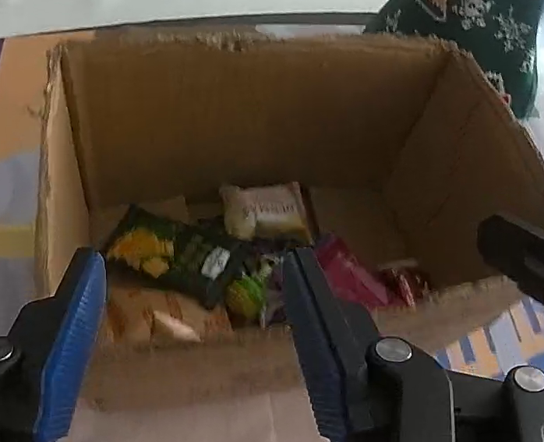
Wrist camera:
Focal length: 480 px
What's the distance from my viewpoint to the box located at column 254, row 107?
It's 10.5 inches away.
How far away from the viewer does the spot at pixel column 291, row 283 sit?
4.4 inches from the camera.
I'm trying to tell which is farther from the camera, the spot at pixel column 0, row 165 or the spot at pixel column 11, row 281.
The spot at pixel column 0, row 165 is further.
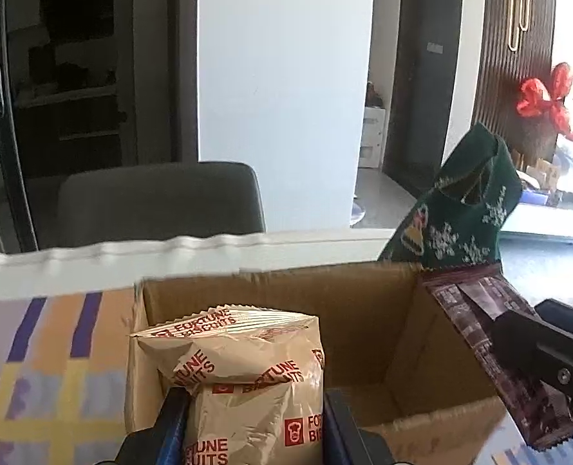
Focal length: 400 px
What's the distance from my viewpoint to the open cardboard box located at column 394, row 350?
It's 14.2 inches away.
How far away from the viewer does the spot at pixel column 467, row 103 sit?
93.0 inches from the camera.
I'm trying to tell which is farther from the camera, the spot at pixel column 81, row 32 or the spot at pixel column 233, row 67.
The spot at pixel column 81, row 32 is further.
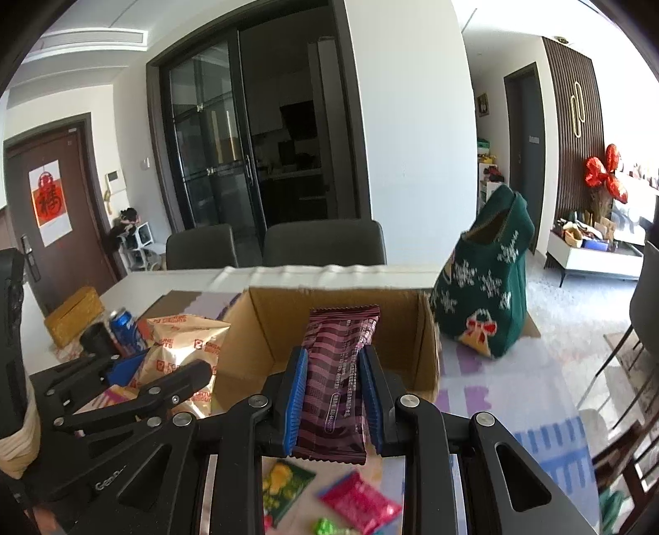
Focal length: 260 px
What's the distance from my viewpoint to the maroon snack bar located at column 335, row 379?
It's 4.2 inches away.
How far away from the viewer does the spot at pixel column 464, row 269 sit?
12.8 inches from the camera.
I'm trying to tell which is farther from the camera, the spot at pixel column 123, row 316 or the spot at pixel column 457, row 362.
The spot at pixel column 123, row 316 is further.
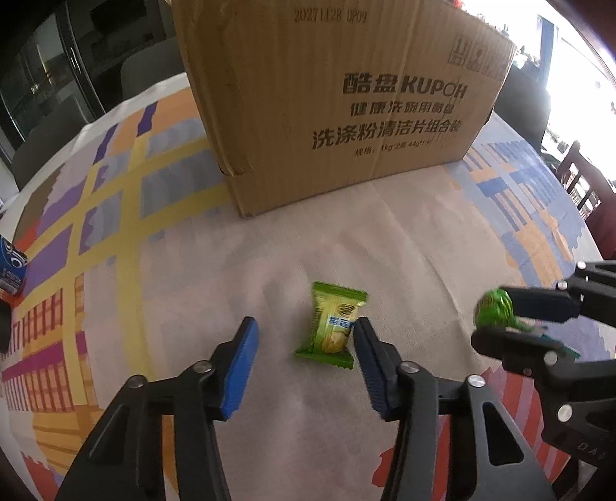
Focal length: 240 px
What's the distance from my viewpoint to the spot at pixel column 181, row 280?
It's 5.6 inches away.
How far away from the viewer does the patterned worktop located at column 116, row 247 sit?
6.1 inches from the camera.
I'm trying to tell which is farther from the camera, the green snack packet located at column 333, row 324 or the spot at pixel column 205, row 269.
The spot at pixel column 205, row 269 is further.
